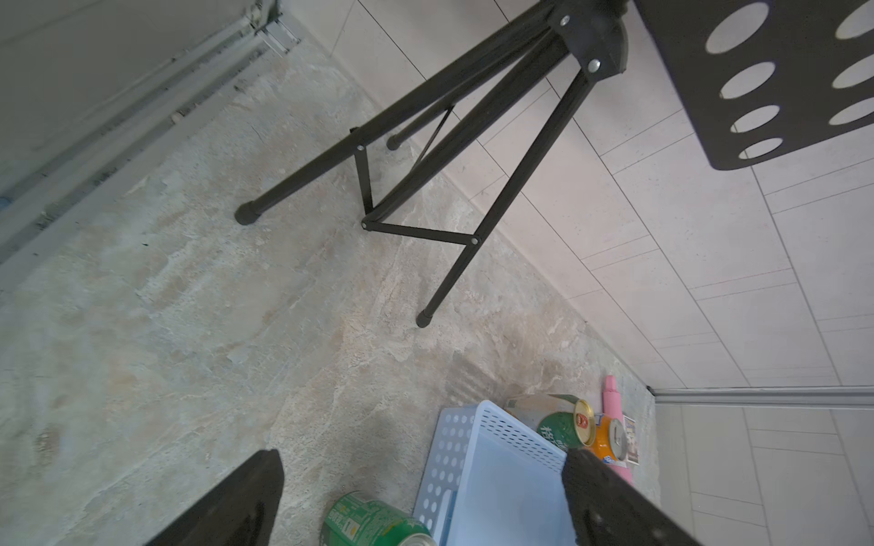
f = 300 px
- gripper has to go right for the dark green can @ x=362, y=522? True or false?
- false
- Tell me whether the jaws would still fall short of the dark green can @ x=362, y=522 once pushed 10 centimetres along their axis. True or false?
- false
- Would moving the gripper 8 centimetres in its pointing direction leave it still before the light-blue basket @ x=490, y=497? True or false?
- true
- How far do I shift left or right to line up with the light-blue basket @ x=490, y=497?
- 9.0 centimetres to the right
